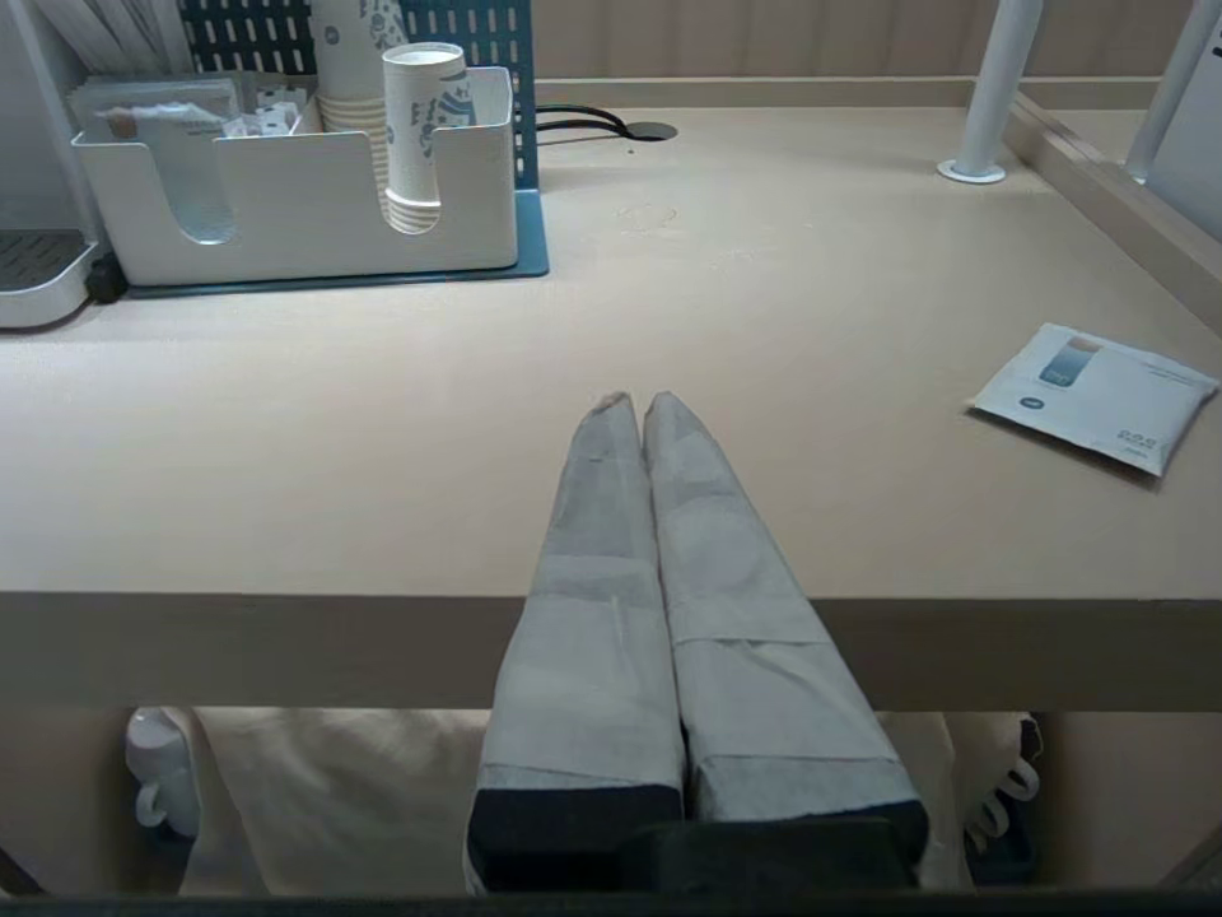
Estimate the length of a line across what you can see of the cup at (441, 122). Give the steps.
Actual size ≈ 5.8 cm
Endpoints: (388, 125), (475, 121)
Size in pixels = sqrt((475 - 388)^2 + (125 - 121)^2) = 87 px
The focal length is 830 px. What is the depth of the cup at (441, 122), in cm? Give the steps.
Depth = focal length * actual size / size in pixels = 830 * 5.8 / 87 = 55.3 cm
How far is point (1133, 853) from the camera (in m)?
0.606
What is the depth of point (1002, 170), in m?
0.748
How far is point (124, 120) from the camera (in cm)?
52.7
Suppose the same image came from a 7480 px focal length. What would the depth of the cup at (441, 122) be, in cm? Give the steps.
Depth = focal length * actual size / size in pixels = 7480 * 5.8 / 87 = 498.7 cm
